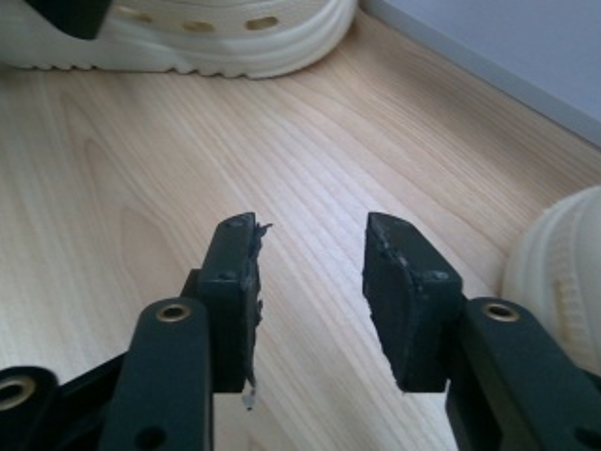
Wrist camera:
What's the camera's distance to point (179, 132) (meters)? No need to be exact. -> The z-distance from the camera to point (179, 132) is 0.23 m.
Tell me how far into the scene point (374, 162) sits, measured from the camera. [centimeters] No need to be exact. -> Measured from the camera, point (374, 162) is 20 cm away.
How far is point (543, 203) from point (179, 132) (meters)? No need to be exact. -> distance from point (543, 203) to point (179, 132) is roughly 0.18 m
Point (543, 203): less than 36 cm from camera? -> Yes
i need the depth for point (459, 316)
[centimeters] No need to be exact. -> The distance between the lens and point (459, 316) is 8 cm.
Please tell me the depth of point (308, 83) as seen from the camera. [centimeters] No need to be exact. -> Point (308, 83) appears at a camera distance of 23 cm.
